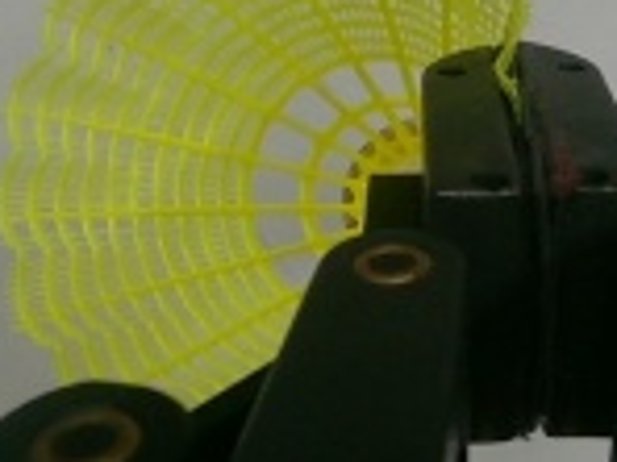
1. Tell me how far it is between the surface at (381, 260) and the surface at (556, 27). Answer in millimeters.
About 133mm apart.
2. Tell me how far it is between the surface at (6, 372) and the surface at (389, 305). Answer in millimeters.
About 131mm apart.
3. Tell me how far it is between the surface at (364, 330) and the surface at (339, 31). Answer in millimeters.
About 115mm apart.
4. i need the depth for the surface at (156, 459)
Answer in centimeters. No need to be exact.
Approximately 6cm.
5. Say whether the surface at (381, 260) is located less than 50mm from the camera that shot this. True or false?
false
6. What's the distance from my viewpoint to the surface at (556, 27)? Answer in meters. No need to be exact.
The surface at (556, 27) sits about 0.20m away.
